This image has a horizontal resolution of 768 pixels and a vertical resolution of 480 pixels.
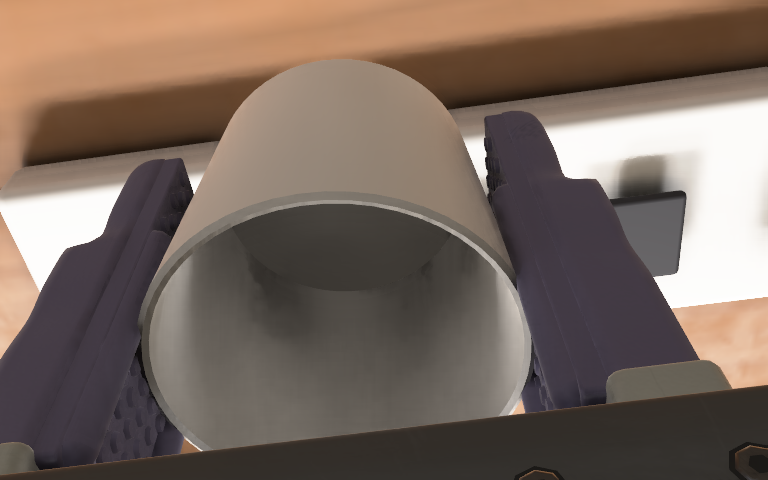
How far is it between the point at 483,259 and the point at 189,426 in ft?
0.196

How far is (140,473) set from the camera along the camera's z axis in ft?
0.221

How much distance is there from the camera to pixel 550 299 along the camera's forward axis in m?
0.096

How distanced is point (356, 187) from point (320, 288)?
7.4cm

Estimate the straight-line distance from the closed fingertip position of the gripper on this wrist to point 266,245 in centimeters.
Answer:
2.1

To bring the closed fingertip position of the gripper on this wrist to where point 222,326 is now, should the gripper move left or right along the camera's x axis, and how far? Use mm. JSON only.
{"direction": "left", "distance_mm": 22}

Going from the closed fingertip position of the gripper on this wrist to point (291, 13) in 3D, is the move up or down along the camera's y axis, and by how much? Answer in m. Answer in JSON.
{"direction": "up", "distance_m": 0.099}

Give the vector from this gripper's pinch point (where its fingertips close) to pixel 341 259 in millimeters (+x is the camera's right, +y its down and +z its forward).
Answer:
(-1, 14, 10)

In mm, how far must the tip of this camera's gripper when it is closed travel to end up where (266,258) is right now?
24

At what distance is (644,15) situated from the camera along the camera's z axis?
356mm

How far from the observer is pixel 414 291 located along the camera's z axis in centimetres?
16.0

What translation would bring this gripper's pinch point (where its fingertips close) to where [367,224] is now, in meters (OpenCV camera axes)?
(0.005, 0.006, 0.005)

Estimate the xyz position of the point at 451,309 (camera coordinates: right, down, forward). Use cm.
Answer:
(1.4, 1.4, 14.7)

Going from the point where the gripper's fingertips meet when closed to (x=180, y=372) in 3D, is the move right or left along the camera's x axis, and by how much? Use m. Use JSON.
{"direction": "left", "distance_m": 0.025}

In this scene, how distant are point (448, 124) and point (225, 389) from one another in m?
0.064

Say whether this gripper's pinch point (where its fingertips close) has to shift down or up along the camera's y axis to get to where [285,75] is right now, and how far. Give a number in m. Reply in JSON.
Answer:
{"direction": "up", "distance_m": 0.023}

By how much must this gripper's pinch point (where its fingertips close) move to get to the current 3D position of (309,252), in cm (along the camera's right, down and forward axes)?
(-0.8, 1.2, 0.8)

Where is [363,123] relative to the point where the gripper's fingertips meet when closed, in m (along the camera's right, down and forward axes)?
(0.005, -0.009, -0.037)

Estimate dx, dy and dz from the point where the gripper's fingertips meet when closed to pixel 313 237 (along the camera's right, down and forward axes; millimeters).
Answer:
(-7, 9, 6)

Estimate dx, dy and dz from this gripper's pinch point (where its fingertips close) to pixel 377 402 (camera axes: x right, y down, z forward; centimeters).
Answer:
(0.7, 4.0, -1.3)
